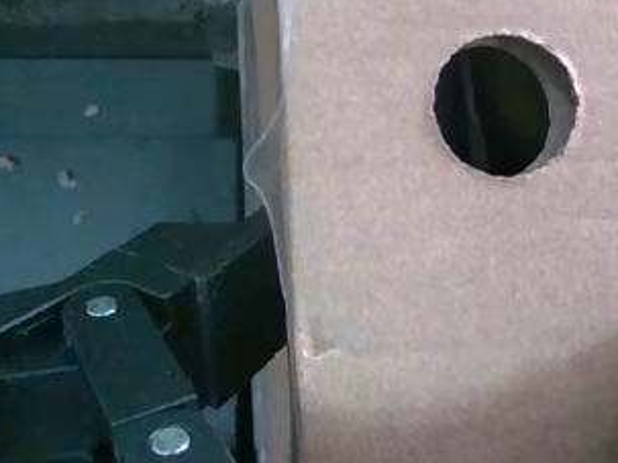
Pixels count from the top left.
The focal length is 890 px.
> How long would a straight line from pixel (47,433) to pixel (109,80) be in cm?
38.0
> depth from camera for pixel (109,80)
(in cm)
47.0
> At what distance from the camera does pixel (555,13) appear in cm?
11.6
> closest to cam between pixel (443,196) and pixel (29,162)?
pixel (443,196)
> depth of pixel (47,433)
(in cm)
11.2
> Please determine whether pixel (419,149) is closer to the camera than pixel (52,207).
Yes
> What distance separates pixel (555,13) from pixel (29,162) in cm?
41.7
> How far would I have to move to get from pixel (443,196) to pixel (52,207) in a straight line in cm?
40.9
